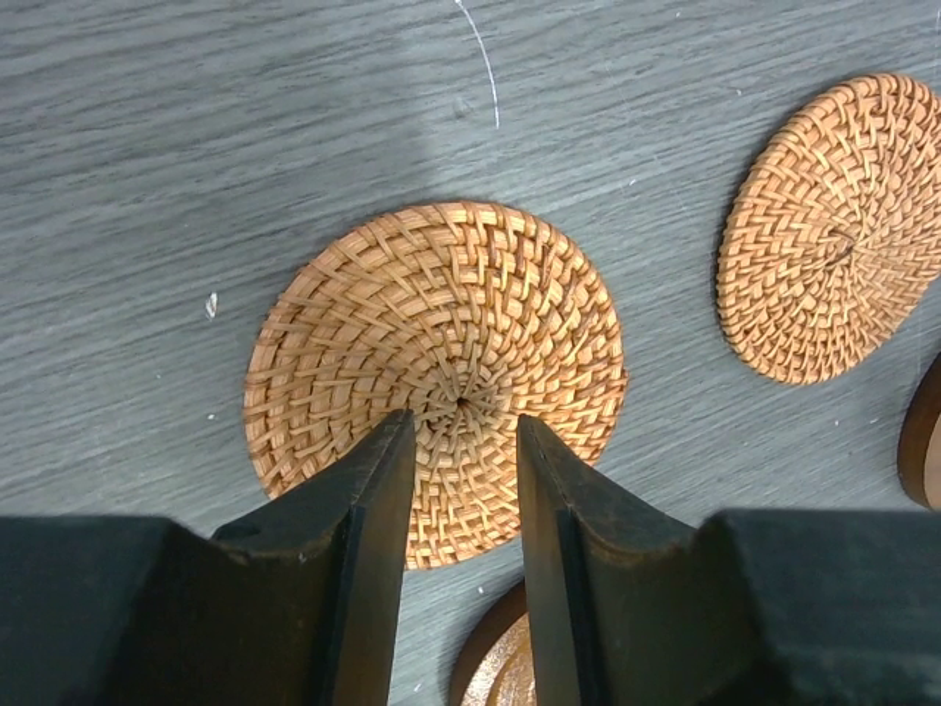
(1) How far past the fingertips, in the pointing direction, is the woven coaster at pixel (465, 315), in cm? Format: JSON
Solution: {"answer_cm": 2}
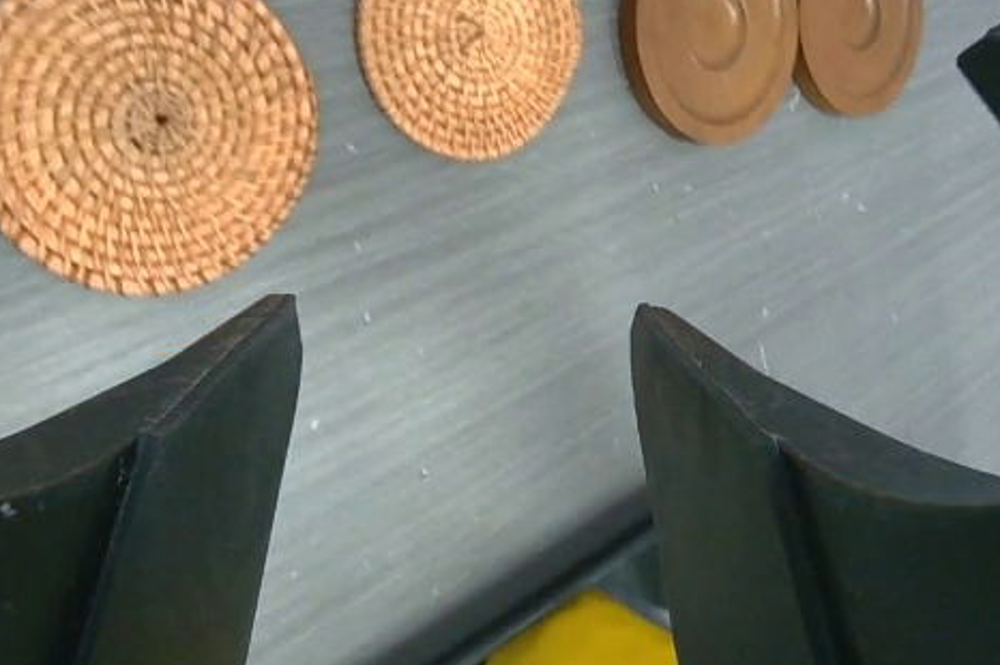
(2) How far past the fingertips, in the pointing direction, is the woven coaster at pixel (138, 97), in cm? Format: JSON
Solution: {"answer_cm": 11}
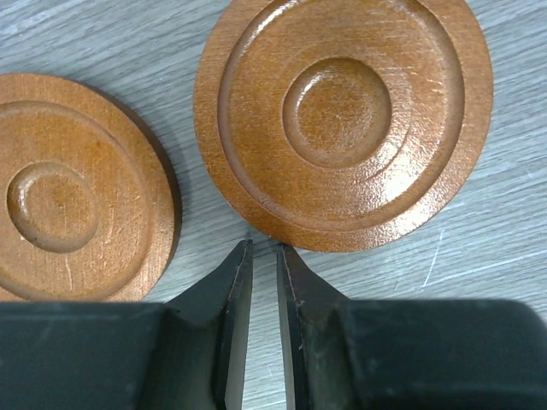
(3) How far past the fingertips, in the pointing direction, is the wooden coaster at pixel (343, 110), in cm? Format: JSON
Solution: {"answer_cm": 3}
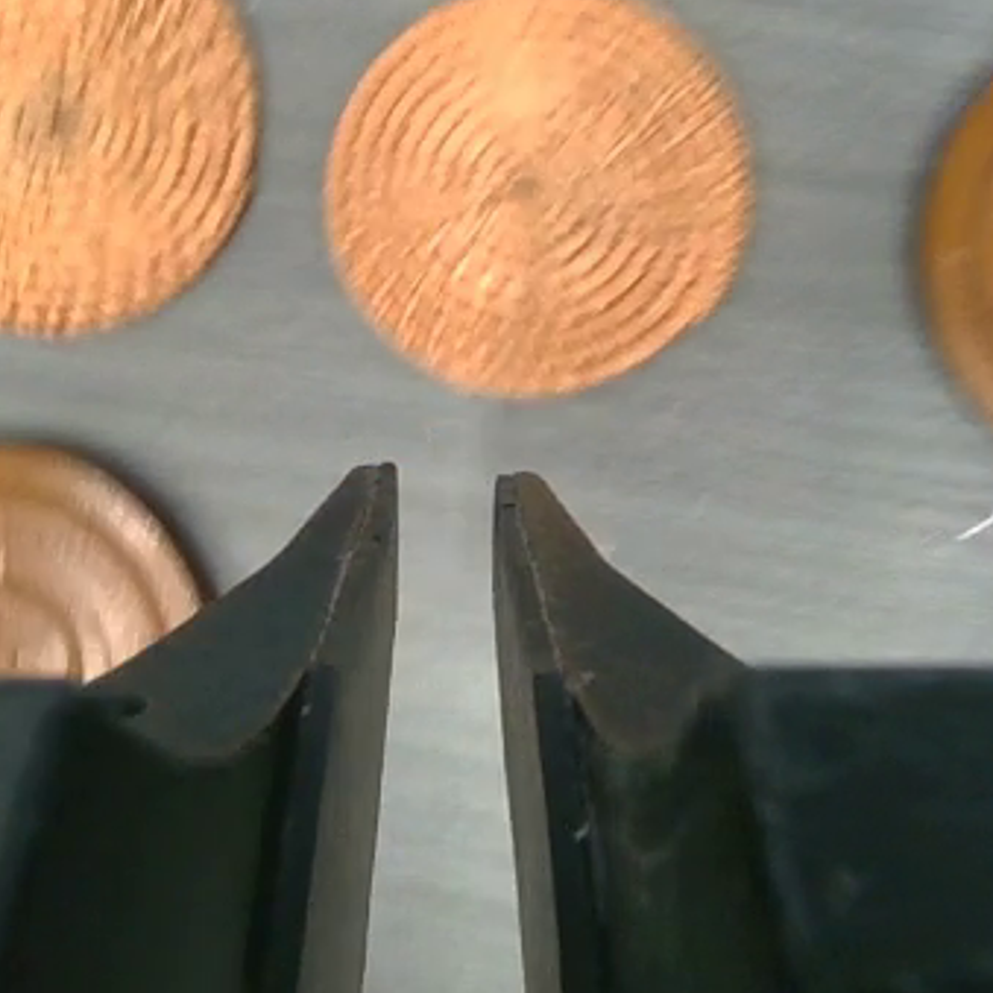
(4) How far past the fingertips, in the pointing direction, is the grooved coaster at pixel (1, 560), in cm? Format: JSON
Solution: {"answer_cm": 6}
